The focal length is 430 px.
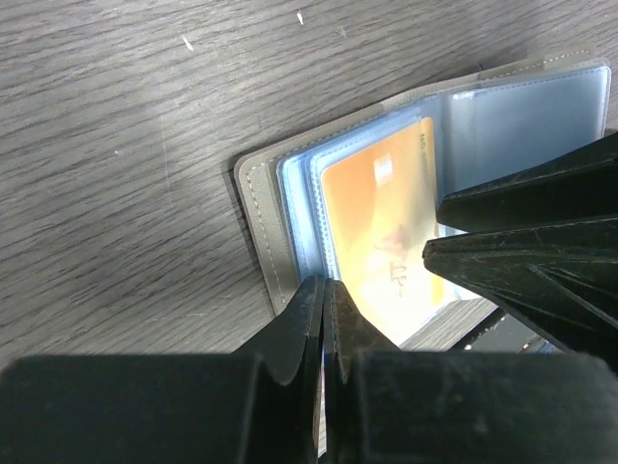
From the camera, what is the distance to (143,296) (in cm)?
12.6

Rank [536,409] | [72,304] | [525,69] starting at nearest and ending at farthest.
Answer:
[536,409] < [72,304] < [525,69]

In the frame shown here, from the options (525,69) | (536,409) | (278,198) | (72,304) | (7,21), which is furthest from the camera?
(525,69)

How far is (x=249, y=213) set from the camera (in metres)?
0.135

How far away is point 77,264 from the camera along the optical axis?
0.114m

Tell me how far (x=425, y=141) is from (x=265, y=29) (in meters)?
0.068

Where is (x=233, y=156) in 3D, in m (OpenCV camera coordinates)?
(-0.022, -0.022, 0.128)

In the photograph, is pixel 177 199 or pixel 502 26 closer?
pixel 177 199

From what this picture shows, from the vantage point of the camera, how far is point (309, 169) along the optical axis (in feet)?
0.426

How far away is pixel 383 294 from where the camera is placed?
0.164m

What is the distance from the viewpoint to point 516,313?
153mm

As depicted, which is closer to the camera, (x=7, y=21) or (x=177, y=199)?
(x=7, y=21)

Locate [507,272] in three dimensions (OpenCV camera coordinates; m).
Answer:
(0.067, 0.014, 0.142)

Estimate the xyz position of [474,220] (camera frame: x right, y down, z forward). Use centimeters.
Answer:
(6.5, -0.5, 16.7)

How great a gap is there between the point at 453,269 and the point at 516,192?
0.035 meters

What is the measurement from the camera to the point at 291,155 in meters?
0.132

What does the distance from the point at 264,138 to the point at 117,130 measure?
41 mm

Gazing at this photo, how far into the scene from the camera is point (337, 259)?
145mm

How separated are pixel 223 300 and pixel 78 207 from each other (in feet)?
0.168

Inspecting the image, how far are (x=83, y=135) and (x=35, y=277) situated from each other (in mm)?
37

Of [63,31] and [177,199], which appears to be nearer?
[63,31]

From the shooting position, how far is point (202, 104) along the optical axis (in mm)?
119

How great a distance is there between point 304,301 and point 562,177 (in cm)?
9.7
